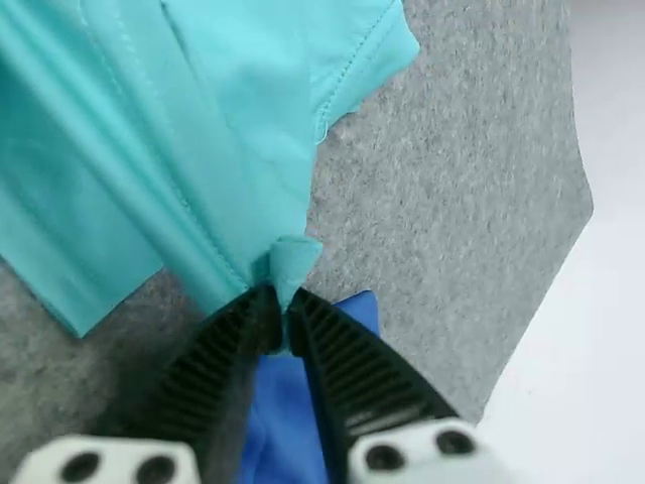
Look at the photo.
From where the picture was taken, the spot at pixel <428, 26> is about 27.8 centimeters away.
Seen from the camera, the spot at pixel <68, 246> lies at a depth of 16.2 centimeters.
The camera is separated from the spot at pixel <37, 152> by 14.4 centimeters.
